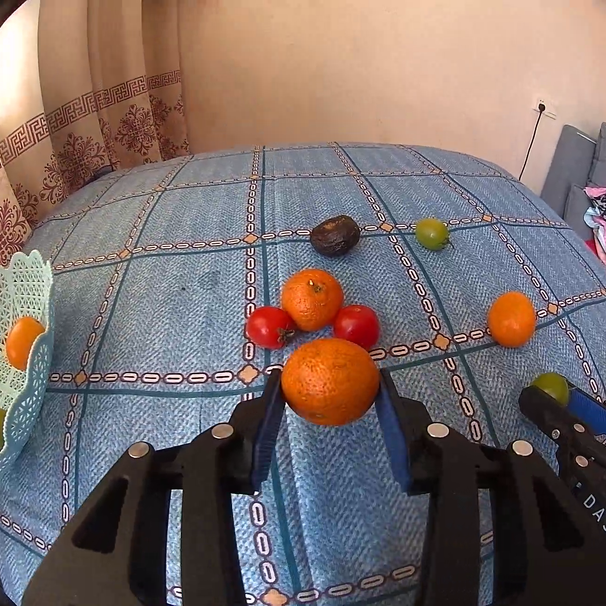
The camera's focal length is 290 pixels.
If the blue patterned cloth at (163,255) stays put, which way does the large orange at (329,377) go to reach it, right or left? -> Left.
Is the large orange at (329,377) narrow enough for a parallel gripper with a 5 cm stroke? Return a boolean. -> True
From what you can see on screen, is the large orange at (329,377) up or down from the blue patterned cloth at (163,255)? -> Down.
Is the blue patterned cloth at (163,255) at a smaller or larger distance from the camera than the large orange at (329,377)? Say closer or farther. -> Farther.
